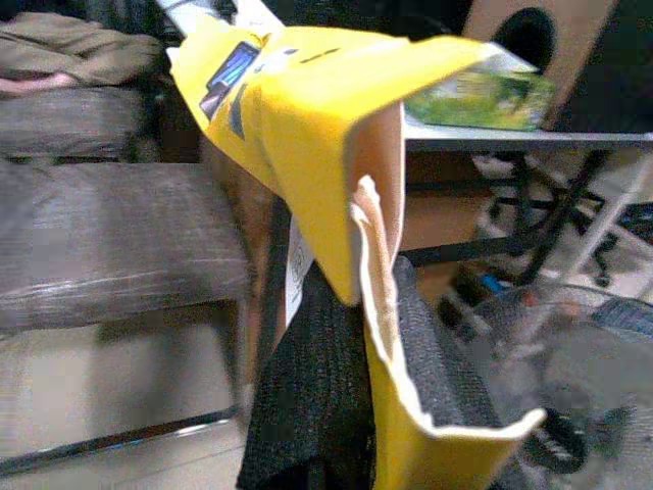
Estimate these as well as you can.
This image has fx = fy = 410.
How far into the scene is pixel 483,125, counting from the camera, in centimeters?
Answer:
Roughly 55.5 centimetres from the viewpoint.
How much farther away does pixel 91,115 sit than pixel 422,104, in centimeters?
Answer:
The gap is 51.7 centimetres.
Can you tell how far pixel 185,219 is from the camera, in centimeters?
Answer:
The depth is 75.9 centimetres.
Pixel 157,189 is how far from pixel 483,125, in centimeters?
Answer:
62.2 centimetres or so.
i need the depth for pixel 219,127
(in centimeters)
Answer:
I'd say 12.4 centimetres.
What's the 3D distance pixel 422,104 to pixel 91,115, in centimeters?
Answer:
The distance is about 89.6 centimetres.
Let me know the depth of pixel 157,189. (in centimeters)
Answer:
Approximately 83.3 centimetres.
